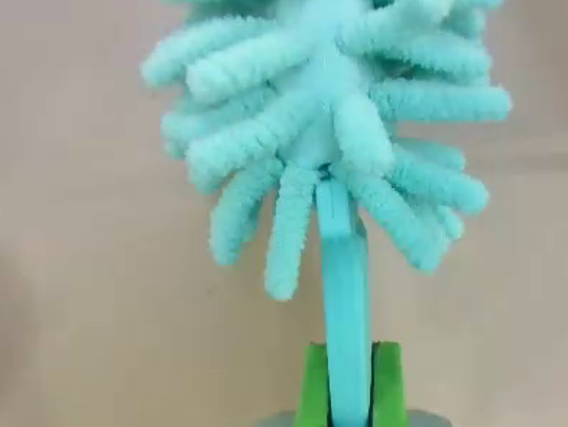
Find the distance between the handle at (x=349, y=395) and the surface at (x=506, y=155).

Somewhere around 21.1 cm.

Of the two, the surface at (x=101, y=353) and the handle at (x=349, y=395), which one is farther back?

The more distant is the surface at (x=101, y=353).

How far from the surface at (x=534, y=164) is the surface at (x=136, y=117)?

My estimate is 22.3 cm.

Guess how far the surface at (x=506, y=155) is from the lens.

Depth: 27.8 cm.

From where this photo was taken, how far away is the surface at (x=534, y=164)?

Roughly 28.0 cm.

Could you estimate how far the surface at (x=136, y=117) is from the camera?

The camera is 26.0 cm from the surface at (x=136, y=117).

